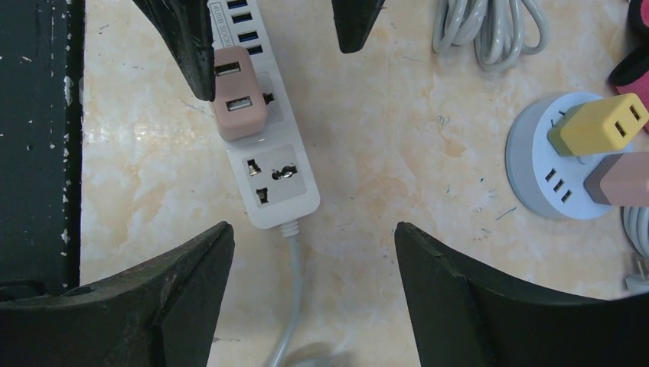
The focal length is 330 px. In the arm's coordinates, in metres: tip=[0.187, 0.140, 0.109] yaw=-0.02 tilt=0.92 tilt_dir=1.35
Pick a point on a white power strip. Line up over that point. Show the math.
White power strip: at (269, 160)
Spot straight below the gripper: (291, 219)
Error right in the image ≈ -0.015 m
Error up in the image ≈ 0.038 m
Image right, in the arm's axes = (cos(yaw), sin(yaw)) = (cos(-0.02), sin(-0.02)) = (1.000, -0.020)
Image up, in the arm's axes = (-sin(yaw), cos(yaw)) = (0.020, 1.000)
Move = error right · image right + error up · image up = -0.015 · (1.000, -0.020) + 0.038 · (0.020, 1.000) = (-0.014, 0.038) m
Goal = tip + move = (0.187, 0.140) + (-0.014, 0.038) = (0.173, 0.178) m
Length of the move = √((-0.014)² + 0.038²) = 0.040 m
Lined up before the move (within 0.02 m)? 0.040 ≥ 0.02, so no
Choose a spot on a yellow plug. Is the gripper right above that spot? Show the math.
Yellow plug: at (598, 126)
Spot straight below the gripper: (291, 219)
Error right in the image ≈ 0.208 m
Error up in the image ≈ 0.064 m
Image right, in the arm's axes = (cos(yaw), sin(yaw)) = (cos(-0.02), sin(-0.02)) = (1.000, -0.020)
Image up, in the arm's axes = (-sin(yaw), cos(yaw)) = (0.020, 1.000)
Move = error right · image right + error up · image up = 0.208 · (1.000, -0.020) + 0.064 · (0.020, 1.000) = (0.209, 0.060) m
Goal = tip + move = (0.187, 0.140) + (0.209, 0.060) = (0.396, 0.200) m
Length of the move = √(0.209² + 0.060²) = 0.217 m
Lined up (within 0.02 m)? 0.217 ≥ 0.02, so no
